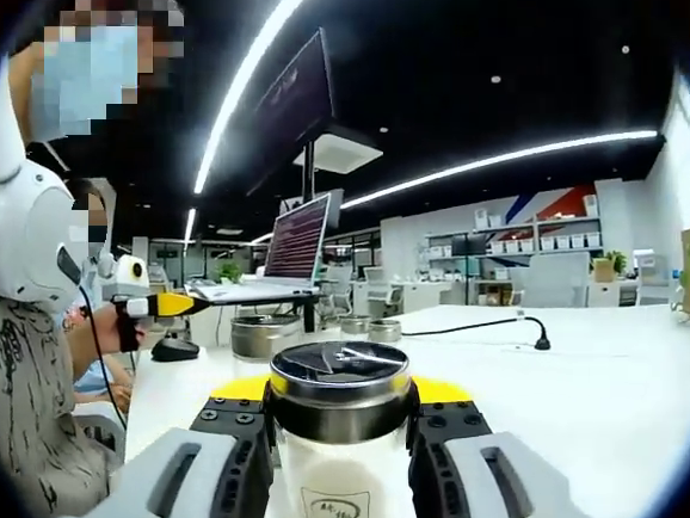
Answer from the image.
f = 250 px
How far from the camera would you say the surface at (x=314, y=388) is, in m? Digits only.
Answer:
0.07
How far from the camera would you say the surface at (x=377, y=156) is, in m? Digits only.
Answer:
3.42
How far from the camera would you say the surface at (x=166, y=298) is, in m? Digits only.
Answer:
0.25
